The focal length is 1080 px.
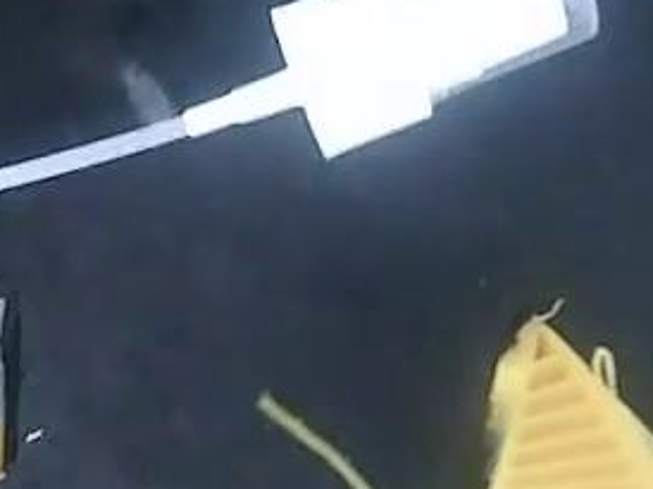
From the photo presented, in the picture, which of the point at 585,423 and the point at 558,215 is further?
the point at 558,215

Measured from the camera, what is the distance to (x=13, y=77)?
187mm

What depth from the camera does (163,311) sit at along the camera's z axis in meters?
0.192

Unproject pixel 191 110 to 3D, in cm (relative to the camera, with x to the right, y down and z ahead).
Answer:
(-2.2, -2.3, 18.2)

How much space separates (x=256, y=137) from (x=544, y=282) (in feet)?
0.168

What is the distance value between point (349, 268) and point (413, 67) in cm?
3.5

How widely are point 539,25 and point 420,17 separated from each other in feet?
0.057

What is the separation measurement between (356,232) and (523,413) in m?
0.066

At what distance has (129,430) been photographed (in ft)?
0.649

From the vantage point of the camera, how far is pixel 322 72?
0.577ft

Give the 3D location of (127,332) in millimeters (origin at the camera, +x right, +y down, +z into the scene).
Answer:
(-36, 16, 194)

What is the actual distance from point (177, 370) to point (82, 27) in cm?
6.3

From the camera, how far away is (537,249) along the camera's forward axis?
181mm

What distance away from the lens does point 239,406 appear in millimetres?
194

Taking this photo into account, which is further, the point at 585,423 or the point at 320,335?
the point at 320,335

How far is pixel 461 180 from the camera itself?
0.179 m

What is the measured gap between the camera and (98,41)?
18.4 centimetres

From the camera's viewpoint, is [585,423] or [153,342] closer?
[585,423]

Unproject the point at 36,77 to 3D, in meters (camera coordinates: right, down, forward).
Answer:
(-0.051, -0.030, 0.186)

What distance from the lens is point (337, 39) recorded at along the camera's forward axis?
17.4cm

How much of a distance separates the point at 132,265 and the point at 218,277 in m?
0.016
